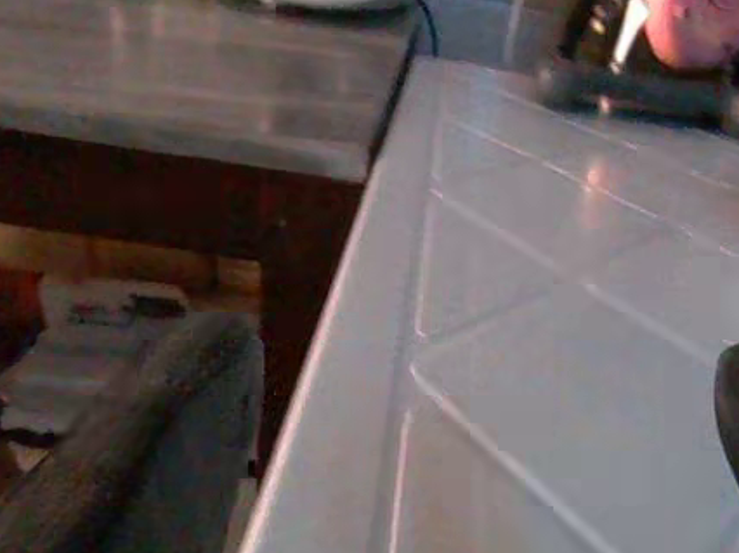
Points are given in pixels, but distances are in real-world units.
distance from point (212, 146) to point (564, 460) is roughly 11.2 inches
Relative to the camera, point (519, 165) sits at a depth of 16.4 inches.
In terms of distance to the camera, between point (146, 512) and point (283, 543) the larger belongs to point (283, 543).
The segment joining point (519, 165) and point (554, 474) has a length of 10.4 inches.
Point (554, 474) appears at a camera distance of 7.3 inches.
In camera coordinates, point (212, 146) has a depth of 15.9 inches.
